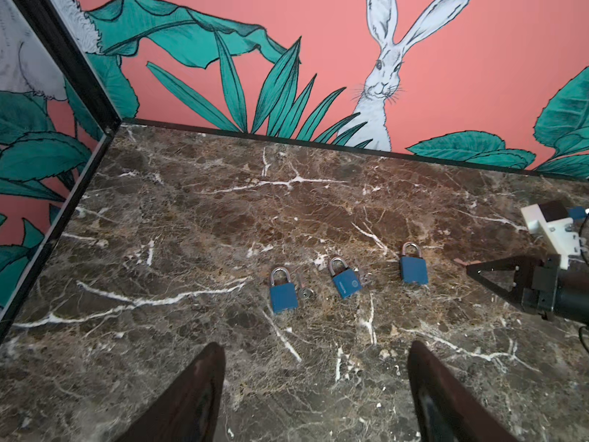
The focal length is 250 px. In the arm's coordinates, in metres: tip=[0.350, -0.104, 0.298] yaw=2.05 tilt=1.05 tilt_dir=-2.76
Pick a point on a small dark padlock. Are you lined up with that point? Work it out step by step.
Small dark padlock: at (415, 273)
Spot straight below the gripper: (277, 377)
Offset right in the picture ≈ 0.221 m
Offset up in the picture ≈ 0.137 m
Picture right, in the arm's axes = (cos(yaw), sin(yaw)) = (cos(2.05), sin(2.05)) = (-0.461, 0.887)
Picture up, in the arm's axes = (-sin(yaw), cos(yaw)) = (-0.887, -0.461)
Move = offset right · picture right + offset up · picture up = 0.221 · (-0.461, 0.887) + 0.137 · (-0.887, -0.461) = (-0.223, 0.133) m
Goal = tip + move = (0.350, -0.104) + (-0.223, 0.133) = (0.127, 0.029) m
Distance to move = √((-0.223)² + 0.133²) = 0.260 m
Lined up (within 0.02 m)? 0.260 ≥ 0.02, so no
